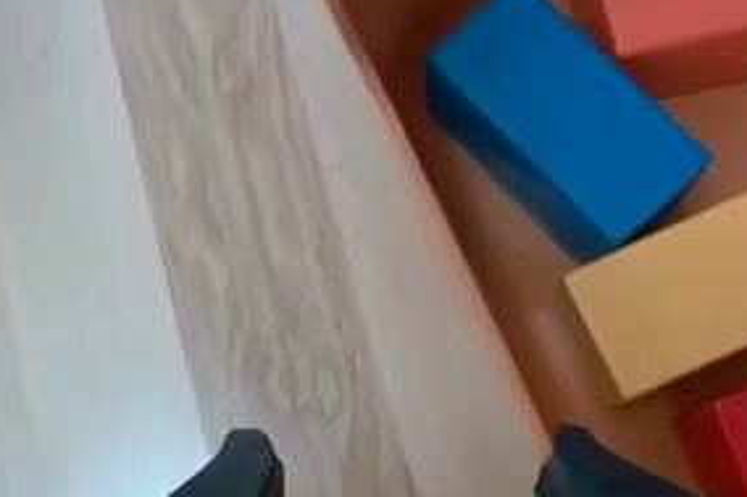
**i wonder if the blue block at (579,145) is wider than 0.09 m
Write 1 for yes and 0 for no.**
0

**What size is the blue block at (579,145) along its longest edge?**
About 0.060 m.

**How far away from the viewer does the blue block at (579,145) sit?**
About 0.184 m.

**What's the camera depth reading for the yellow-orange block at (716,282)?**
The yellow-orange block at (716,282) sits about 0.175 m away.

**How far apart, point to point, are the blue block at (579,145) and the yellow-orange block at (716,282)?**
Looks like 0.041 m.

